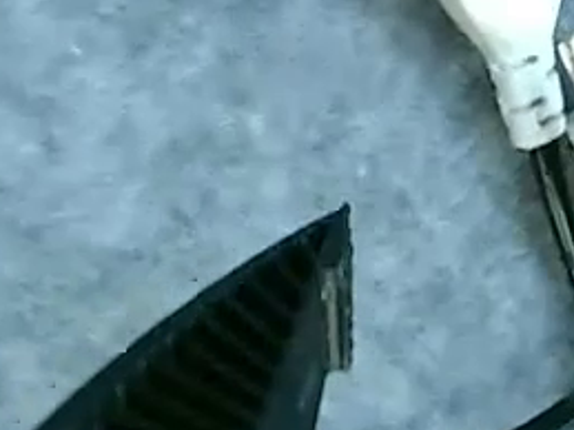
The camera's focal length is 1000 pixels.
Find the distance between the surface at (60, 52) and the camera. Answer in metres. 0.153 m
distance the surface at (60, 52) and the surface at (67, 335)
Answer in metres. 0.046 m
distance camera the surface at (475, 384)
Answer in metres. 0.172 m
How far from the camera would you say the surface at (67, 335) is? Answer in metres. 0.169 m
